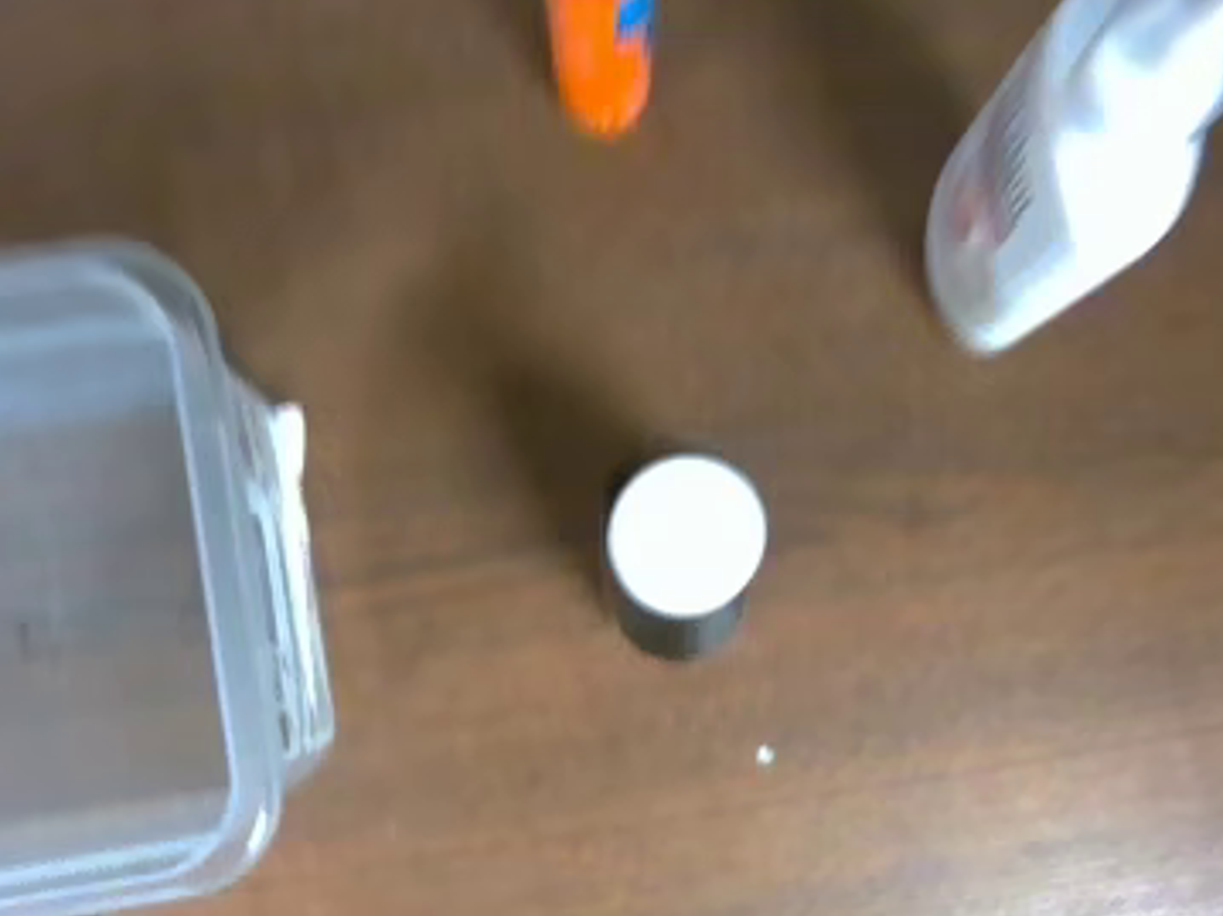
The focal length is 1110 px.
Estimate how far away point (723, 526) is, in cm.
21.0
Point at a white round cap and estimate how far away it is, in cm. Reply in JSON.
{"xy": [686, 519], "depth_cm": 21.0}
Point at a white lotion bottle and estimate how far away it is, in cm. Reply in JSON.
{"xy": [1071, 168], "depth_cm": 23.2}
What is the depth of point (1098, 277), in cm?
25.3
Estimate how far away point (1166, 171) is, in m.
0.224
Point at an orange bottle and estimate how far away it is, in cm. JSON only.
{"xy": [618, 25], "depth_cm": 27.0}
